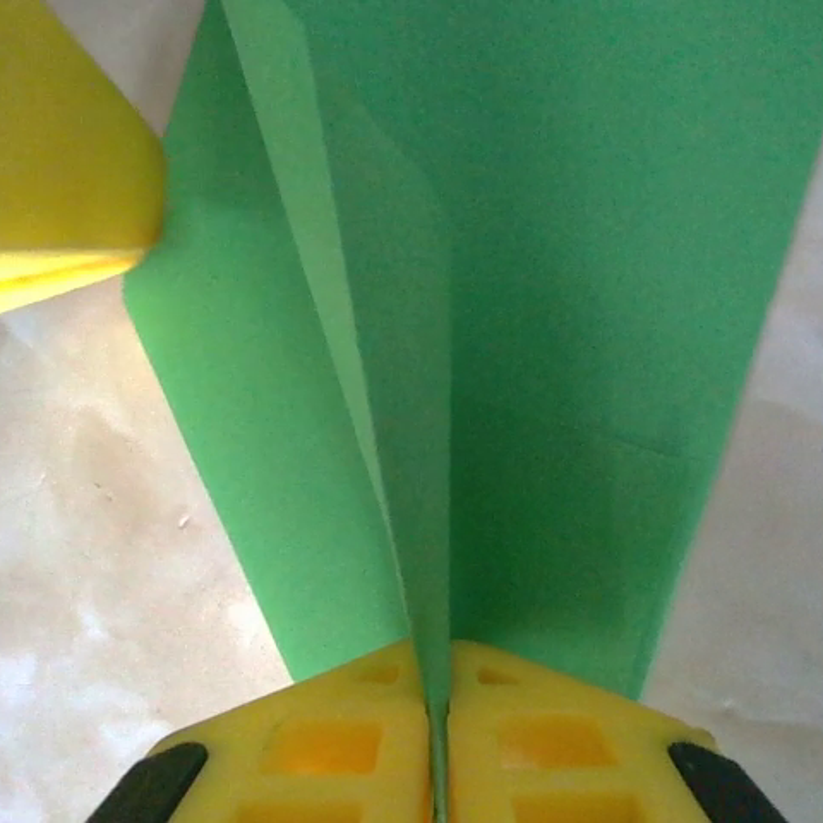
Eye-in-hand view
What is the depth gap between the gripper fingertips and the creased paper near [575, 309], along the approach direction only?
18 millimeters
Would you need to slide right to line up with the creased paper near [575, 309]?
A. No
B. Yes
B
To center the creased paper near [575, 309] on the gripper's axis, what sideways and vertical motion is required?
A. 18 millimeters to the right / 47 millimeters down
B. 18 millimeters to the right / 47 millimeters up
B
